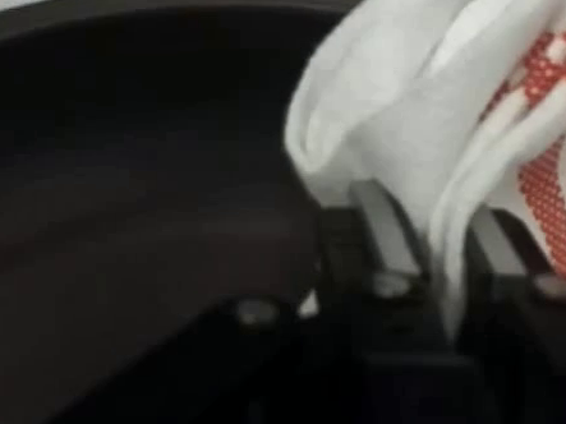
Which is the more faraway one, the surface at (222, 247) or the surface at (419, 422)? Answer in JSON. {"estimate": "surface at (222, 247)"}
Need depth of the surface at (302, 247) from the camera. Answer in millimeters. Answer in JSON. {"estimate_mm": 256}
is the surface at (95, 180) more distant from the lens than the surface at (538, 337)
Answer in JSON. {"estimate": true}
